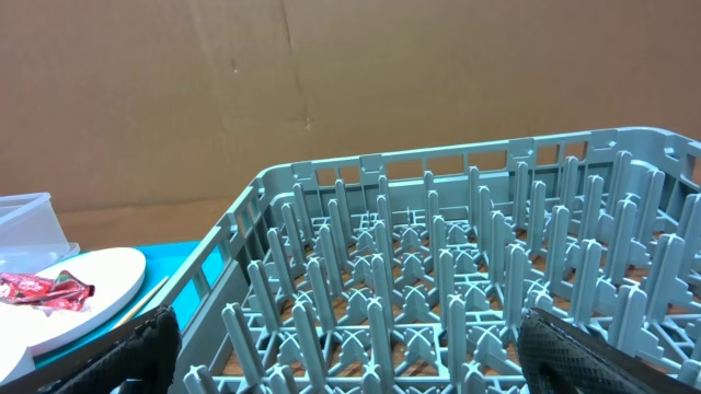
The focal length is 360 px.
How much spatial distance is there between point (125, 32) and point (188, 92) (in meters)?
0.134

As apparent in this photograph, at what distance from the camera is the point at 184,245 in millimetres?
512

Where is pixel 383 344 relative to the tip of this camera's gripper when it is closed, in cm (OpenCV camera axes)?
(2.6, 6.9, 15.2)

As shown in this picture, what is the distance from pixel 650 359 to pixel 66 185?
3.123 ft

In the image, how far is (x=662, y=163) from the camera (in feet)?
1.318

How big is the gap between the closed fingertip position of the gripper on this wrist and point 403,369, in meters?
0.214

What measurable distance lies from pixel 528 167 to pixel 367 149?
263 millimetres

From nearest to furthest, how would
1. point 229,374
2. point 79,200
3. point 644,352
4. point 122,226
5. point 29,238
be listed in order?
point 644,352 < point 229,374 < point 29,238 < point 122,226 < point 79,200

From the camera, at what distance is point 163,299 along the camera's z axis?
10.25 inches

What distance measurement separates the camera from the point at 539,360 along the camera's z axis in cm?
8.5

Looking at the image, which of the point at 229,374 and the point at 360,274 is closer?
the point at 229,374

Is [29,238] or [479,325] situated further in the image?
[29,238]

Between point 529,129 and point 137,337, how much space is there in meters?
0.618

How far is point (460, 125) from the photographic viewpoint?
584mm

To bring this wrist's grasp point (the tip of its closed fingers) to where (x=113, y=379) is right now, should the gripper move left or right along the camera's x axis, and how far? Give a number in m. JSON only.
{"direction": "left", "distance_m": 0.046}

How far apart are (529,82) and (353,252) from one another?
383 millimetres

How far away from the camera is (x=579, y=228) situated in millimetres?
397

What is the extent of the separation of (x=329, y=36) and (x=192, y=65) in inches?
9.36

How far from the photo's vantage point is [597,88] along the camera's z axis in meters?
0.537

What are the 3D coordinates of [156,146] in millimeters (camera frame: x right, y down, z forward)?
(-362, -92, 669)

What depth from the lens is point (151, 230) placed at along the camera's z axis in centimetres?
61.4

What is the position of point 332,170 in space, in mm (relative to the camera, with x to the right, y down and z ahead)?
(-21, -35, 509)

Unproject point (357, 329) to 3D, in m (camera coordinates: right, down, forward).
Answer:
(0.009, 0.122, 0.320)

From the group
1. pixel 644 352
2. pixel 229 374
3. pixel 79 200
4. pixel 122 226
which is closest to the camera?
pixel 644 352

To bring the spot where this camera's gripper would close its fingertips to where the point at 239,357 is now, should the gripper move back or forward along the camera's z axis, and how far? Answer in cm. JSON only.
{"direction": "forward", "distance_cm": 17.5}

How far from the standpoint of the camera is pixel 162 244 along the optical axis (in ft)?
1.707

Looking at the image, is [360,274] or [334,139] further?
[334,139]
